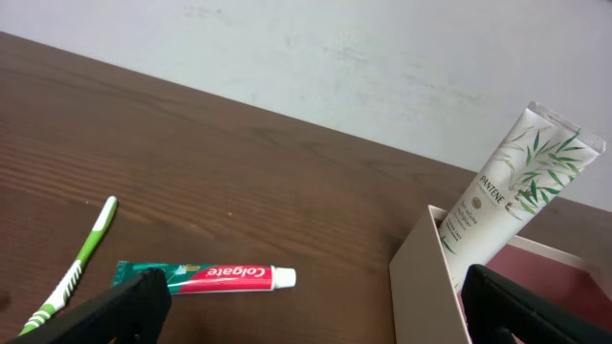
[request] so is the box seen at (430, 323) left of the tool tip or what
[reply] No.
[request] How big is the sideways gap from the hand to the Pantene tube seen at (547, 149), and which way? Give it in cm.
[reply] 16.6 cm to the right.
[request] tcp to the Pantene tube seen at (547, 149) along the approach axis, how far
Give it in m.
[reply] 0.128 m.
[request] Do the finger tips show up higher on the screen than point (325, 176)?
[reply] No.
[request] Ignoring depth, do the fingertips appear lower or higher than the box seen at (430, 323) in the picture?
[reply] Higher.
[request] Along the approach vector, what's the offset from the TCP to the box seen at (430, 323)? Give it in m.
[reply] 0.094 m.
